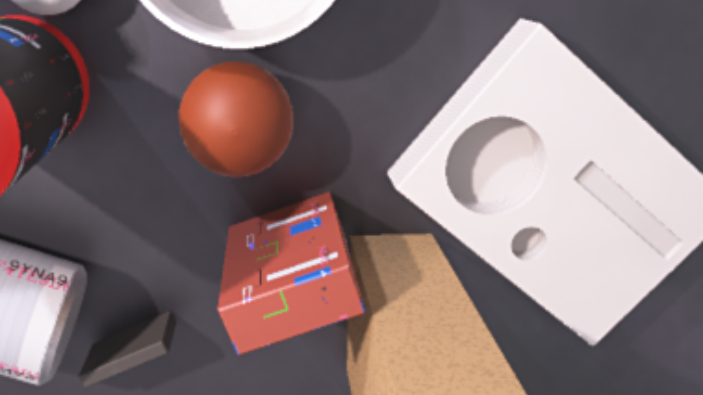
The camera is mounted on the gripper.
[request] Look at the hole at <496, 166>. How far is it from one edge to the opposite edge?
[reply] approximately 5.1cm
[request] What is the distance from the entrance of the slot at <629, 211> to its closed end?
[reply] approximately 0.4cm
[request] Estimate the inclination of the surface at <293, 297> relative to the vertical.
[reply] approximately 89°
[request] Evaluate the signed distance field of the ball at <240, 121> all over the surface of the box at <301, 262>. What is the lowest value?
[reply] approximately 3.1cm
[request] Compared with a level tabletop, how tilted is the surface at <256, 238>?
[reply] approximately 90°
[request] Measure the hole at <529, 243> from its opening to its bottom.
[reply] approximately 1.4cm
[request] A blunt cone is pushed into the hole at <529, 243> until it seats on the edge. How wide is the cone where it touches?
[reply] approximately 1.9cm
